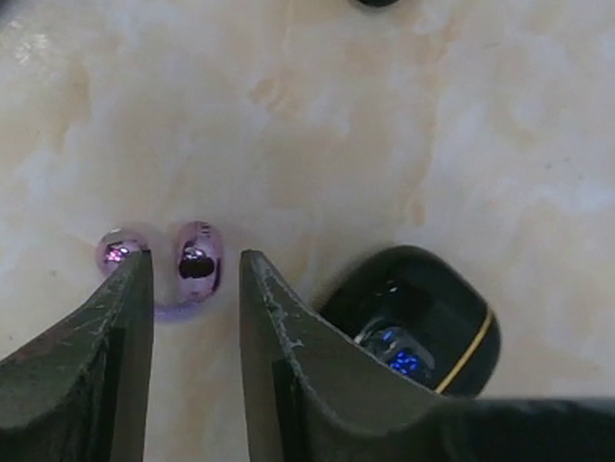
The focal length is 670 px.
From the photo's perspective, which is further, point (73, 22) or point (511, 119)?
point (511, 119)

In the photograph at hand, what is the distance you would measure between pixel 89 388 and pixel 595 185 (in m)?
0.168

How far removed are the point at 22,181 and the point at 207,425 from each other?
7.8 centimetres

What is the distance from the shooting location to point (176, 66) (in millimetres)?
158

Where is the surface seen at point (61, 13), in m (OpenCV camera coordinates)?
(-0.057, -0.050, 0.147)

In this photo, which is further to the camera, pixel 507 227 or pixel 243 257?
pixel 507 227

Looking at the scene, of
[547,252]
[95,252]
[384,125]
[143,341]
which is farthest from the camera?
[547,252]

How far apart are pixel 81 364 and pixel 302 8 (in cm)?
11.2

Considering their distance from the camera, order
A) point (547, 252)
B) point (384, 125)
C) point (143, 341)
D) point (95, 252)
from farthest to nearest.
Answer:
point (547, 252)
point (384, 125)
point (95, 252)
point (143, 341)

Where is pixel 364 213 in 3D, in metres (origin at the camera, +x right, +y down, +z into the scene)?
(0.014, -0.005, 0.181)

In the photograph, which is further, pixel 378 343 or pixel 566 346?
pixel 566 346

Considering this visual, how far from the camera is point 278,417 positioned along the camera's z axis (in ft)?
0.290

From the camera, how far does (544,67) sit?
192 mm

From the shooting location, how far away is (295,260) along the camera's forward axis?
17.7 cm

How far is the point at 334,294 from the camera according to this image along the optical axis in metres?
0.172

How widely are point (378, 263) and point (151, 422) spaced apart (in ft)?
0.230

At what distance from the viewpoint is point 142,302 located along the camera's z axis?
0.417 feet

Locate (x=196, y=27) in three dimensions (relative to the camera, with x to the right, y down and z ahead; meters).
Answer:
(-0.027, -0.049, 0.158)

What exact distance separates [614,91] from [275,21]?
0.335 feet

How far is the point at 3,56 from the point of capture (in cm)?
14.4

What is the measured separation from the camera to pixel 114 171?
15.7cm

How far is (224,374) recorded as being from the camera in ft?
0.577

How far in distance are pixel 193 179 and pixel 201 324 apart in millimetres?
37
